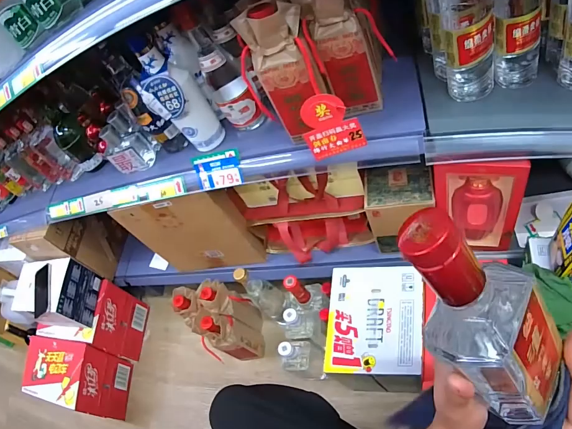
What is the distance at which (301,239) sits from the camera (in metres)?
0.874

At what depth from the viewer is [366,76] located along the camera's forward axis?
54.3cm

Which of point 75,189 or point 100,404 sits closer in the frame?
point 75,189

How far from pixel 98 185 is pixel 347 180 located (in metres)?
0.543

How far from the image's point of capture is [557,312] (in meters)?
0.499

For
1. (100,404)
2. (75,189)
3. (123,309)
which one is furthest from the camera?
(123,309)

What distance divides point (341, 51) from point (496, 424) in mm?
497

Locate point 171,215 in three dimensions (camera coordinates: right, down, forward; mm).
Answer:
(-241, -2, 783)

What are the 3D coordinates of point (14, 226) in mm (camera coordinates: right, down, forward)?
(-816, 7, 942)

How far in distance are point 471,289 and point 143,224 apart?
74.9 centimetres

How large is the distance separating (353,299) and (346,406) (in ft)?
1.089

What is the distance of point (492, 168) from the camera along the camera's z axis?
0.543 m

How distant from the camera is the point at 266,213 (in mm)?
838

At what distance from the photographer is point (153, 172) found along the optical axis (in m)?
0.743

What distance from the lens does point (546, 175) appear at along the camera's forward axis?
0.763 metres

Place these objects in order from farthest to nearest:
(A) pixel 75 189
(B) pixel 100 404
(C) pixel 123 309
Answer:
(C) pixel 123 309, (B) pixel 100 404, (A) pixel 75 189

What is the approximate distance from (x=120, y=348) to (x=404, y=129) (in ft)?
3.321

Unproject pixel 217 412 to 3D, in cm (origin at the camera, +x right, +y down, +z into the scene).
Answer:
(-11.8, 31.8, 56.0)

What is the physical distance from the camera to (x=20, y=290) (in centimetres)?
96.0

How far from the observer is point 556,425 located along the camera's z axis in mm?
238

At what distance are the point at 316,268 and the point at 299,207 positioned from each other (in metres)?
0.149
